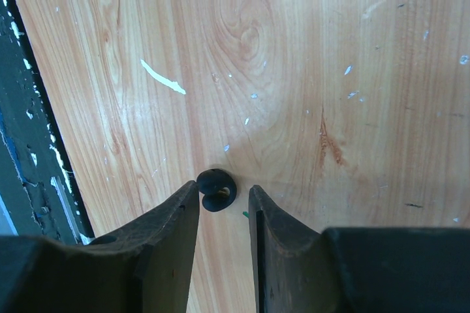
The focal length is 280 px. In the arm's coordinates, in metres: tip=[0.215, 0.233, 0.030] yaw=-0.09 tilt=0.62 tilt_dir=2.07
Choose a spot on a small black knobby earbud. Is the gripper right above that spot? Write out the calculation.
Small black knobby earbud: at (215, 180)
Where the gripper would land: (235, 175)
Offset right in the image ~ -0.011 m
Offset up in the image ~ -0.002 m
Image right, in the arm's axes = (cos(yaw), sin(yaw)) = (cos(-0.09), sin(-0.09)) = (0.996, -0.090)
Image up, in the arm's axes = (-sin(yaw), cos(yaw)) = (0.090, 0.996)
Move = offset right * image right + offset up * image up = -0.011 * (0.996, -0.090) + (-0.002) * (0.090, 0.996) = (-0.011, -0.001) m
Target = tip + move = (0.215, 0.233) + (-0.011, -0.001) = (0.204, 0.232) m
Distance to move = sqrt((-0.011)**2 + (-0.001)**2) = 0.011 m
Lined up (within 0.02 m)? 0.011 < 0.02, so yes
